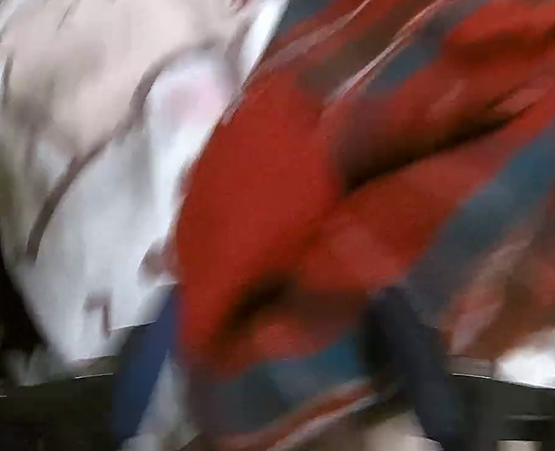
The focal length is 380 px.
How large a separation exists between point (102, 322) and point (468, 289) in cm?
19.0

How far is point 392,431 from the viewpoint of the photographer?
0.157 metres

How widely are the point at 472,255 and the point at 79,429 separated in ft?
0.445

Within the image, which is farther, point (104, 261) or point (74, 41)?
point (74, 41)

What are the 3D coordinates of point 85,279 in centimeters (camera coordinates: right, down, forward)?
(-11.7, 3.5, 20.8)

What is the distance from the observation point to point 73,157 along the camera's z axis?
23.4 centimetres

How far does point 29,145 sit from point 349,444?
0.967 ft

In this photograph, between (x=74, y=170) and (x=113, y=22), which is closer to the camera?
(x=74, y=170)

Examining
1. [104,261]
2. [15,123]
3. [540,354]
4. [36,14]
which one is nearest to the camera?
[540,354]

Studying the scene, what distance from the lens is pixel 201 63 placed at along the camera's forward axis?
25.2 centimetres

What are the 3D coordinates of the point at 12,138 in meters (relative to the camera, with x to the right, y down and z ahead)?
(-0.221, -0.068, 0.250)

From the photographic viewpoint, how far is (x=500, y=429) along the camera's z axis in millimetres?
59

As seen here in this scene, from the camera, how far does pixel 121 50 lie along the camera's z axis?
10.59 inches

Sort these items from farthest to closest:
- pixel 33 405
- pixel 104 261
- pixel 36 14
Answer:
pixel 36 14
pixel 104 261
pixel 33 405

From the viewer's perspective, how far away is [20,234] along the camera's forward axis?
0.742ft

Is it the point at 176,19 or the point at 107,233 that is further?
the point at 176,19

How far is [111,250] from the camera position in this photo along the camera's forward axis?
21.0 cm

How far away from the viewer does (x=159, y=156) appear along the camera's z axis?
22.8 centimetres

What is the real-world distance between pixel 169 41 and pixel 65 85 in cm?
9.7

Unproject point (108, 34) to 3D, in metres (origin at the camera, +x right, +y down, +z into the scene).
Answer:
(-0.152, -0.167, 0.280)

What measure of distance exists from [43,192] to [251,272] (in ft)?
0.597

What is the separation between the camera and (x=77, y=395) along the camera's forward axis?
0.224ft

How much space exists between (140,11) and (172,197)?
19.9cm
